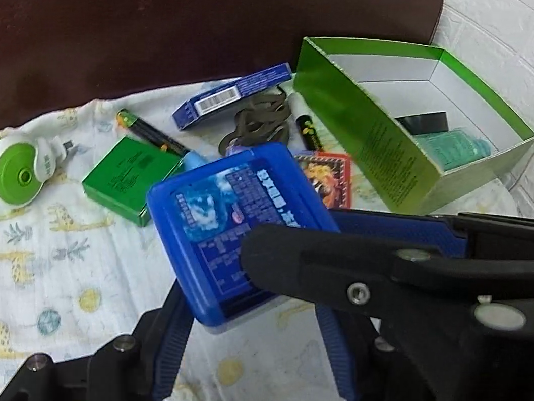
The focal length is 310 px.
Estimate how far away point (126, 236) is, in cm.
20.9
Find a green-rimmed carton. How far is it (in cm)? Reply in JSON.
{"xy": [357, 86], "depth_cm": 24.7}
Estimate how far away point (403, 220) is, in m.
0.10
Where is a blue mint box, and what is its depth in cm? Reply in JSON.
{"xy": [203, 211], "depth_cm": 9.7}
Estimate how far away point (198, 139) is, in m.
0.28
